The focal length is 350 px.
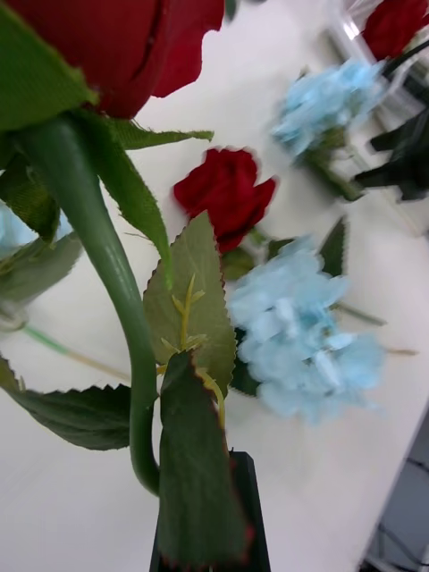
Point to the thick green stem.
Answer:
(99, 260)

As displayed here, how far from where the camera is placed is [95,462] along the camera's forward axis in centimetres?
26.4

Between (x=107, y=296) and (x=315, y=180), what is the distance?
0.308 meters

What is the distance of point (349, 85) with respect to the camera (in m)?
0.389

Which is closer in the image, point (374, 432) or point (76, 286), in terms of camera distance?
point (76, 286)

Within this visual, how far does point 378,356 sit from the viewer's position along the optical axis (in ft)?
0.924

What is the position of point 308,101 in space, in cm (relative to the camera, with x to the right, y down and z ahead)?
(11.0, -21.2, 39.9)

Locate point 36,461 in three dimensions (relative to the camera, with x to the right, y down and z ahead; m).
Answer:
(-0.125, 0.124, 0.246)

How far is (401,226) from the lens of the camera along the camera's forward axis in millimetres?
531

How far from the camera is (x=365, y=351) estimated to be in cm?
28.4

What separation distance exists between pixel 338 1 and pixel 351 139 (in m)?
0.185

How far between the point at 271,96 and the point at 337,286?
28.2 cm

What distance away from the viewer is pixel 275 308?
30.9 cm

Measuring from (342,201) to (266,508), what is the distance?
1.233ft

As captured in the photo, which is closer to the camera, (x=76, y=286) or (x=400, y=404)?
(x=76, y=286)

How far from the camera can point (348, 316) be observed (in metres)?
0.434

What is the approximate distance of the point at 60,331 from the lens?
0.882 feet

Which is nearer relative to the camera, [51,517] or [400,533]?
[51,517]
